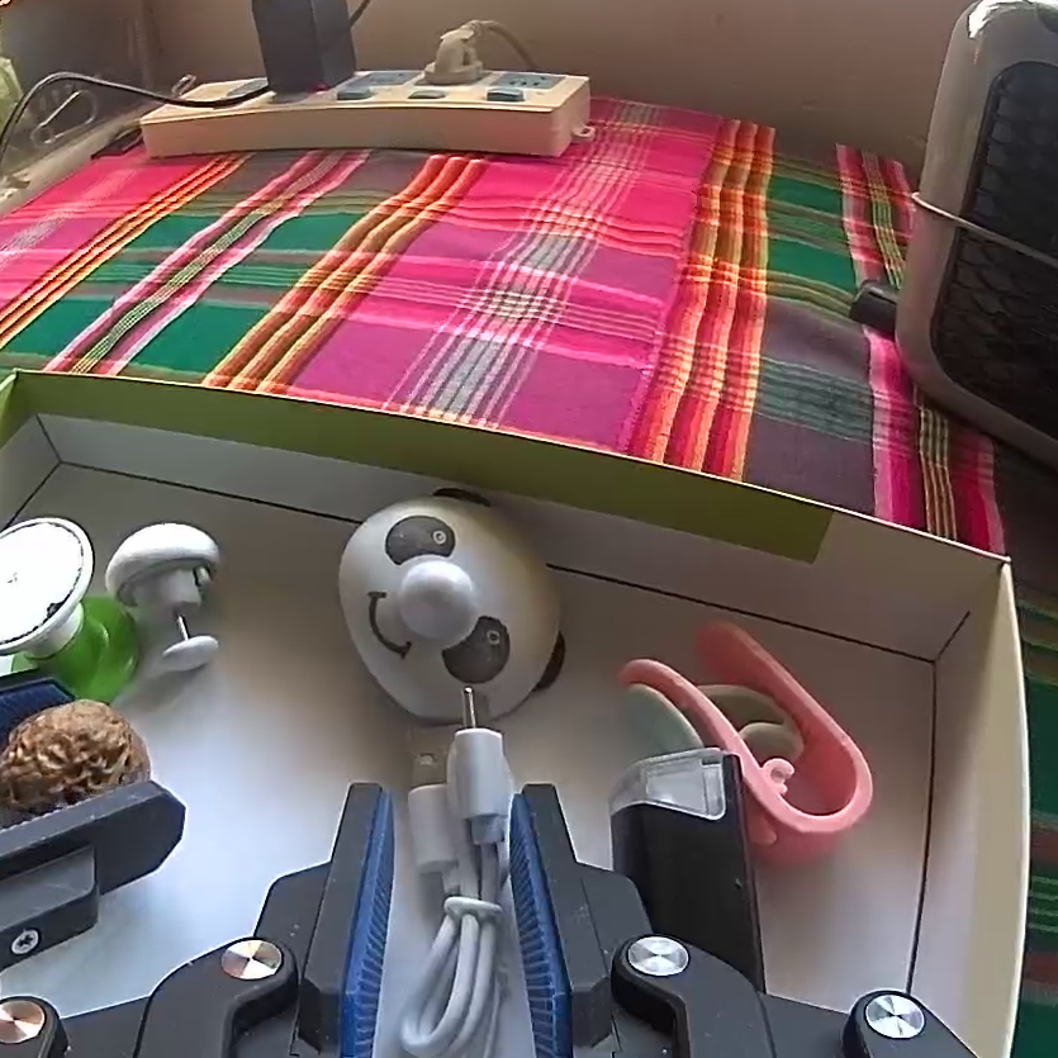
<question>Not the length, the width: how wide is the white panda-shaped gadget located at (445, 594)? A rough figure will do. Answer in a sentence.</question>
<answer>To fit around the white panda-shaped gadget located at (445, 594), the fingers should spread 4 centimetres.</answer>
<question>I need the actual distance from the small heater located at (1057, 314) to the pink clip located at (831, 778), not the on-screen one. A rough figure will do. Answer in a sentence.</question>
<answer>The segment joining the small heater located at (1057, 314) and the pink clip located at (831, 778) has a length of 14 centimetres.</answer>
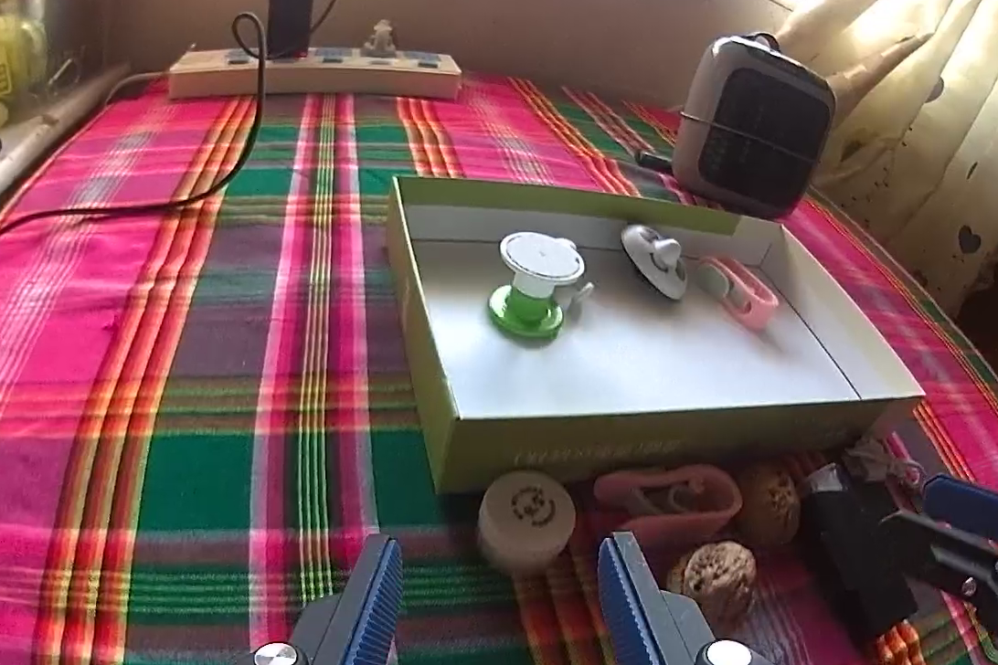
<question>Not the length, the width: how wide is the round white cap located at (525, 515)? A rough figure will do. Answer in a sentence.</question>
<answer>To fit around the round white cap located at (525, 515), the fingers should spread 3 centimetres.</answer>
<question>I need the actual distance from the power strip located at (327, 69) to the plaid cloth located at (140, 437), not the on-screen one. A rough figure will do. Answer in a sentence.</question>
<answer>The segment joining the power strip located at (327, 69) and the plaid cloth located at (140, 437) has a length of 37 centimetres.</answer>
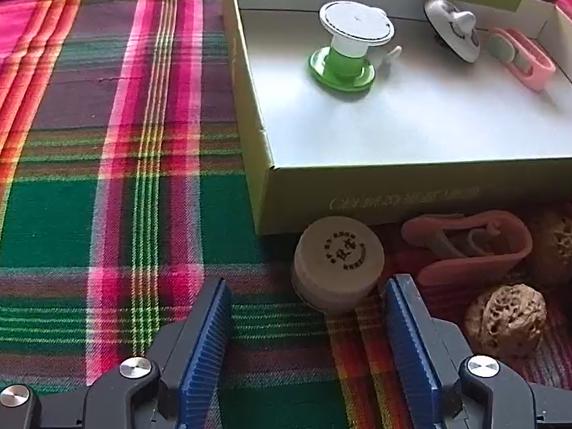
<question>I need the actual distance from the round white cap located at (339, 255) to the plaid cloth located at (26, 192), not the on-screen one. A rough figure will do. Answer in a sentence.</question>
<answer>The segment joining the round white cap located at (339, 255) and the plaid cloth located at (26, 192) has a length of 12 centimetres.</answer>
